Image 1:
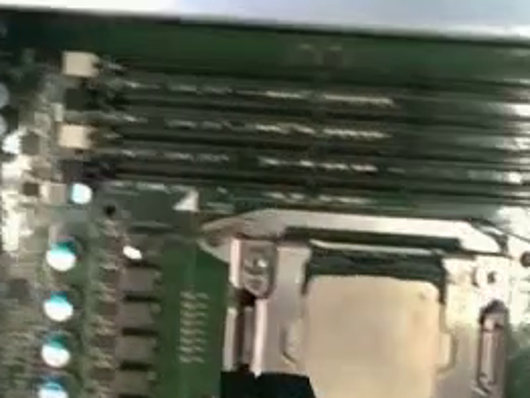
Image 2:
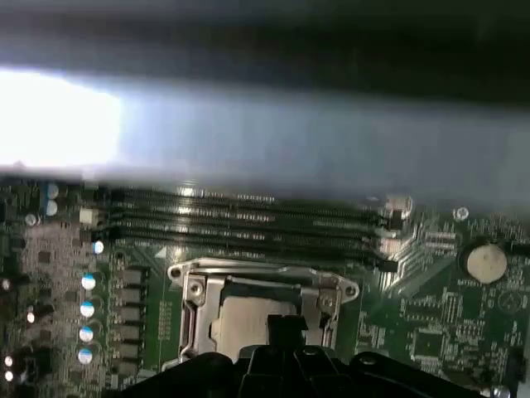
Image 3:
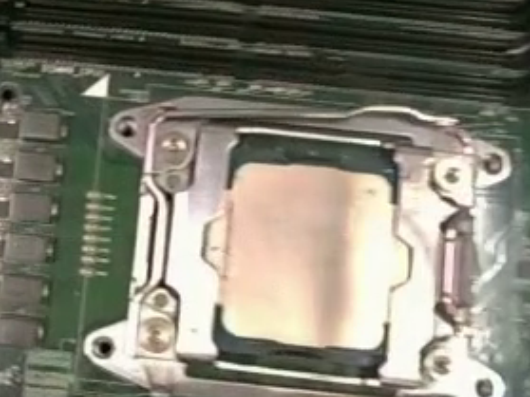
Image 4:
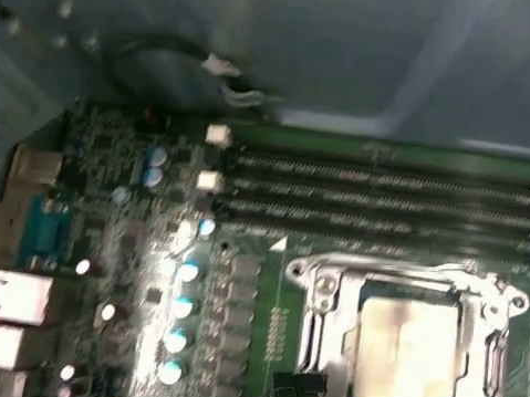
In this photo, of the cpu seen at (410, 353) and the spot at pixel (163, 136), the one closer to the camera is the cpu seen at (410, 353).
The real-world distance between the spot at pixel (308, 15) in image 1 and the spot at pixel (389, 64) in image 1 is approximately 16 centimetres.
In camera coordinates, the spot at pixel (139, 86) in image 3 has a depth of 20 centimetres.
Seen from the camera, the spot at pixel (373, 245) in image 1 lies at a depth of 25 centimetres.
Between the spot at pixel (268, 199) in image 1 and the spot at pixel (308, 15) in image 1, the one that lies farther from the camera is the spot at pixel (268, 199) in image 1.
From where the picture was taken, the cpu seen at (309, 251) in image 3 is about 19 centimetres away.
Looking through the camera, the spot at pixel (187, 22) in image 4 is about 14 centimetres away.
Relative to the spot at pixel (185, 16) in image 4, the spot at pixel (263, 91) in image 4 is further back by 4 centimetres.
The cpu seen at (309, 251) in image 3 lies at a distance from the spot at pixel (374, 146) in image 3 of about 3 centimetres.
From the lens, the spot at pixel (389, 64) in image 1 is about 24 centimetres away.
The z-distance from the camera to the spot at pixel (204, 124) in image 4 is 21 centimetres.
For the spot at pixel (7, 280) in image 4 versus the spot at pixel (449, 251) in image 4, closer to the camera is the spot at pixel (7, 280) in image 4.
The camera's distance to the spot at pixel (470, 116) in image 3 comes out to 21 centimetres.
